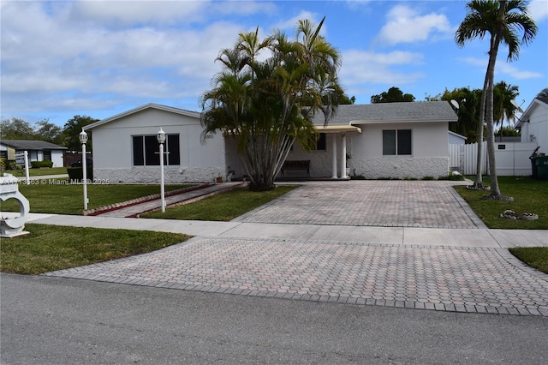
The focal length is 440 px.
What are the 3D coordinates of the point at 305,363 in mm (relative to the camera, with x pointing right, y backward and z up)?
(258, -3654, -1496)

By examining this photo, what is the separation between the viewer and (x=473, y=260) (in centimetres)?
703

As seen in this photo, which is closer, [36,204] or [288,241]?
[288,241]

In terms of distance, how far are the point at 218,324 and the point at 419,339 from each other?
197cm

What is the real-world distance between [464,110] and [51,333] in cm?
3523

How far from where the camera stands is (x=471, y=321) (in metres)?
4.54

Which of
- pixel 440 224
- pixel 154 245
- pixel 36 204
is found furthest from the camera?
pixel 36 204

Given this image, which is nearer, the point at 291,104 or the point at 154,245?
the point at 154,245

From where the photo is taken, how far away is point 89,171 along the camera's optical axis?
26750mm

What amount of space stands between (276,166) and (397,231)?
28.3 feet

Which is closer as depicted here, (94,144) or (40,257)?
(40,257)

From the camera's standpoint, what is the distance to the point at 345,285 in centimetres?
586

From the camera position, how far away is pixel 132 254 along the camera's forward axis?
7984mm

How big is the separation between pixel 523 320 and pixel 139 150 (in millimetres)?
20561

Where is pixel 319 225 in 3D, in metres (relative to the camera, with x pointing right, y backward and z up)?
(1.09, -10.53, -1.03)

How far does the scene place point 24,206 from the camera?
9.40m

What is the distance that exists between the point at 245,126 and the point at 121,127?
9.15m

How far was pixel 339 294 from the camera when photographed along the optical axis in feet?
18.1

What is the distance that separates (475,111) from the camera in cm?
3353

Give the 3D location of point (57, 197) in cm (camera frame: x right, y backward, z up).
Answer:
(-809, -1655, -56)

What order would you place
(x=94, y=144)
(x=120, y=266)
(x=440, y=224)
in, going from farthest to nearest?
(x=94, y=144) > (x=440, y=224) > (x=120, y=266)

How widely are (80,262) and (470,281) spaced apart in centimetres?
605

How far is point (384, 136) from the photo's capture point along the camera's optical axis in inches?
869
